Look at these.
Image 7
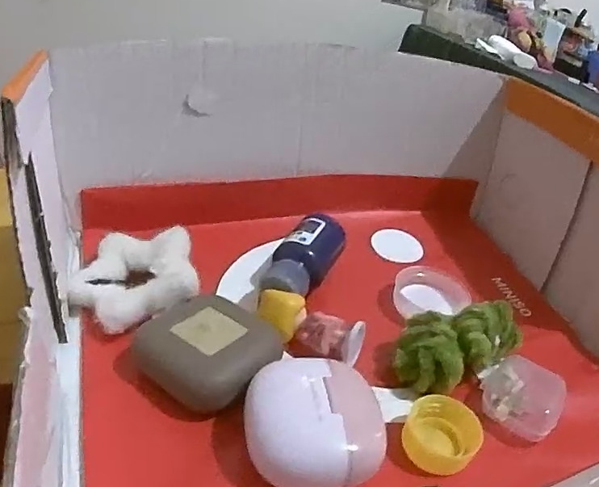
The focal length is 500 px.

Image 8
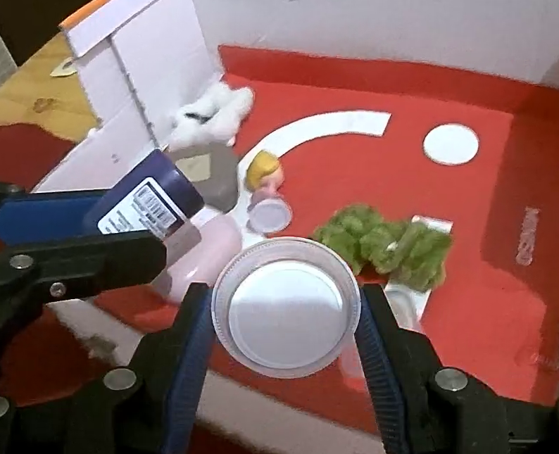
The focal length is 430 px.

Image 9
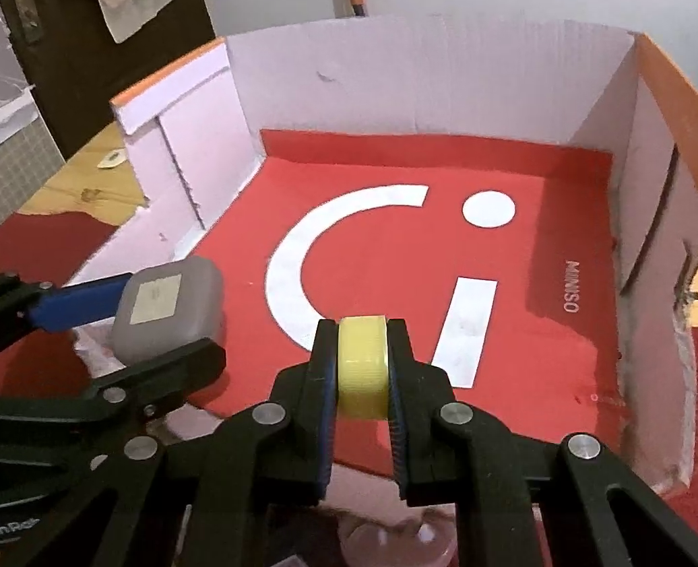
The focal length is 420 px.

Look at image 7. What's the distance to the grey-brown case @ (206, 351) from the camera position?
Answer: roughly 17.1 cm
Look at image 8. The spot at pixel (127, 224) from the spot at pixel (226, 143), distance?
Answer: roughly 12.6 cm
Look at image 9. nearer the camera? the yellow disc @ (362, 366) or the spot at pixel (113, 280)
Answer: the yellow disc @ (362, 366)
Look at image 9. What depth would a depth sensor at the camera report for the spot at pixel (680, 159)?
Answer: roughly 11.6 cm
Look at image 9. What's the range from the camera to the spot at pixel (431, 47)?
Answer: roughly 21.2 cm
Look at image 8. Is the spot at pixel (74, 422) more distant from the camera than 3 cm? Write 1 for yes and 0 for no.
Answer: 1
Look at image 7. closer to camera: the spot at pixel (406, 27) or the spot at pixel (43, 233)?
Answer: the spot at pixel (43, 233)
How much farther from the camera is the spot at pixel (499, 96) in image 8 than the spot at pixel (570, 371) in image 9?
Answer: 7.5 cm
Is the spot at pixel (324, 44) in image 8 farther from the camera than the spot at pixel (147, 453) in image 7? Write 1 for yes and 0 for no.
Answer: 1
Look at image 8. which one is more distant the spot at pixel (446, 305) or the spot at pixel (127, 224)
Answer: the spot at pixel (446, 305)
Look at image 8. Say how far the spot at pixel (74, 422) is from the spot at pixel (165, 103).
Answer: roughly 25.1 cm
